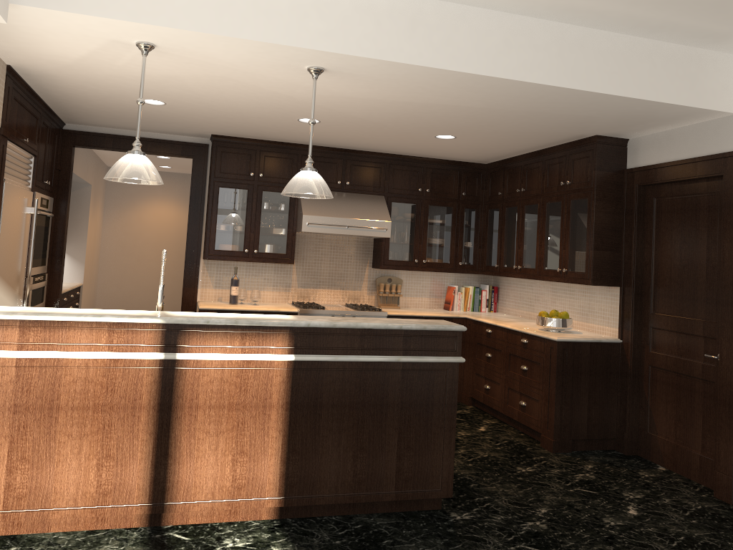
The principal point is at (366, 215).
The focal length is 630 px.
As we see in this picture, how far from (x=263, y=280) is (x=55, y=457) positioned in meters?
3.66

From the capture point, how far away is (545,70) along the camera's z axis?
391 centimetres

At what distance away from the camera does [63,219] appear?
6.19 m

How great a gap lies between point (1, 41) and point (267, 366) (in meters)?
2.44

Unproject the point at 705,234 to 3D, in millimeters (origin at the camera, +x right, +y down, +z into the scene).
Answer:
(2480, 141, 4625)

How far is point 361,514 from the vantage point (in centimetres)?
361

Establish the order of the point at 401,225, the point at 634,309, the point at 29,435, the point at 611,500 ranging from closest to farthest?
the point at 29,435 → the point at 611,500 → the point at 634,309 → the point at 401,225

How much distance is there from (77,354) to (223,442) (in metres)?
0.88

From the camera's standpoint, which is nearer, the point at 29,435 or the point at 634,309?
the point at 29,435

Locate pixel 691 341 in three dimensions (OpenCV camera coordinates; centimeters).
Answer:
(240, 93, 468)

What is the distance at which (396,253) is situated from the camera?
6.84 meters

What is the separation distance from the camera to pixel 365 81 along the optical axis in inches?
160

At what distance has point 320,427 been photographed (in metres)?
3.50

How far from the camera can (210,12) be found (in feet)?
11.0

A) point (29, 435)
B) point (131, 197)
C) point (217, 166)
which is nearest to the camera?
point (29, 435)

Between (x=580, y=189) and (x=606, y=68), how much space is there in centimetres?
162

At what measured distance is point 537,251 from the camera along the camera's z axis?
605cm

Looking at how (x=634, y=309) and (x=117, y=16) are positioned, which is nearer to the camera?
(x=117, y=16)

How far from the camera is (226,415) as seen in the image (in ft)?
11.0

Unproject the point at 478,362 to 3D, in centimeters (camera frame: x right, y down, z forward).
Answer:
(113, 149, 638)

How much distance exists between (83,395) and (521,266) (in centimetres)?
434

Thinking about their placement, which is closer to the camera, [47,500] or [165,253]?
[47,500]

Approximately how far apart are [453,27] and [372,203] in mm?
3127
